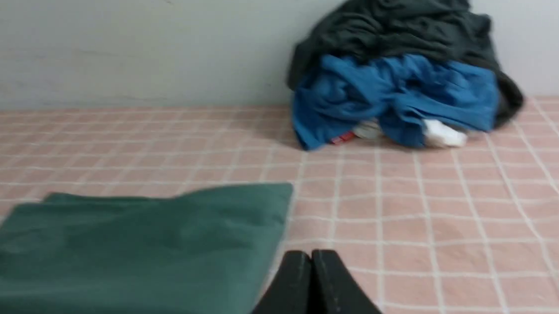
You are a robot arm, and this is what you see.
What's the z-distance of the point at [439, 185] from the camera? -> Estimated at 51 cm.
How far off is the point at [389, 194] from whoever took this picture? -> Somewhere near 51 cm.
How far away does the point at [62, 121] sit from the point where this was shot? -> I'd estimate 81 cm.
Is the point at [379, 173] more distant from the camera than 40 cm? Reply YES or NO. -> YES
